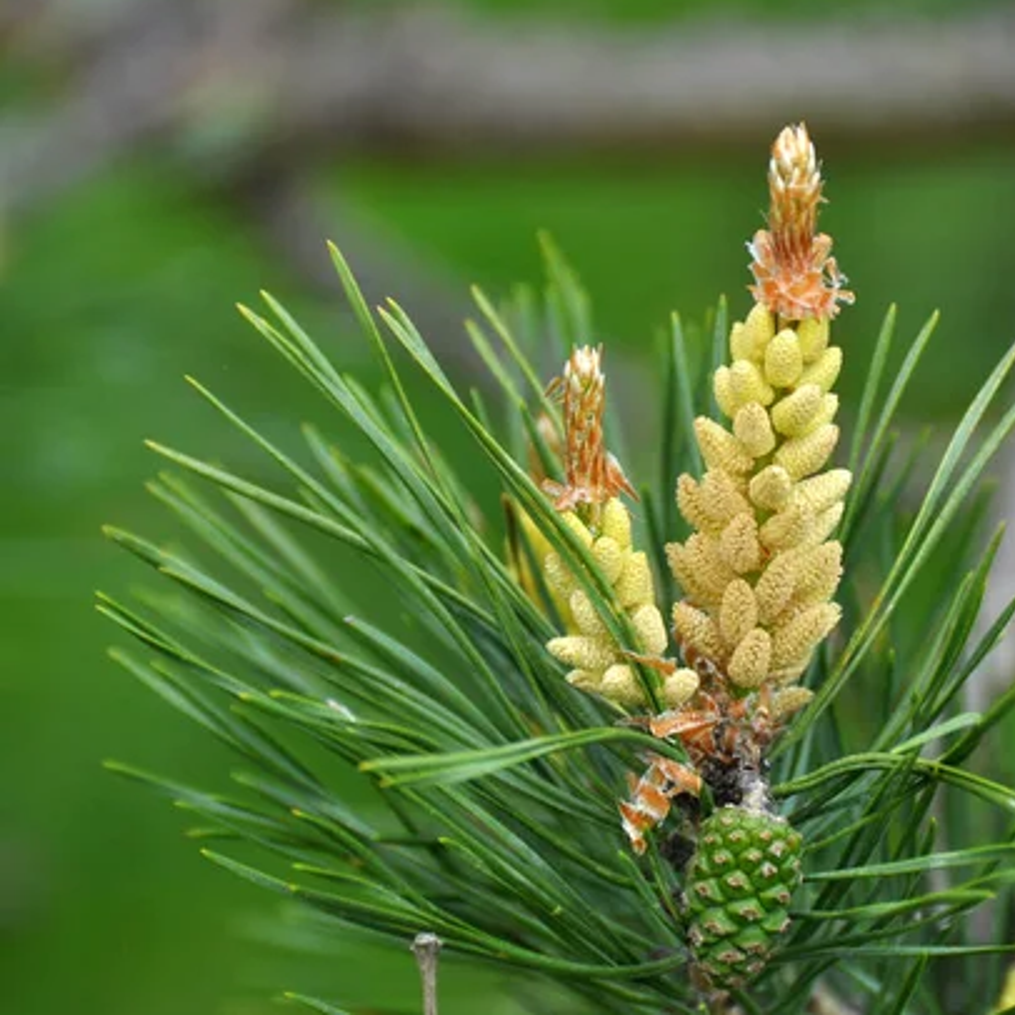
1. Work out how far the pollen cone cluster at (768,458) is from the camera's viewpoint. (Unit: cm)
About 22 centimetres.
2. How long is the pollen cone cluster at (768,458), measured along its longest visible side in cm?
About 5 centimetres.
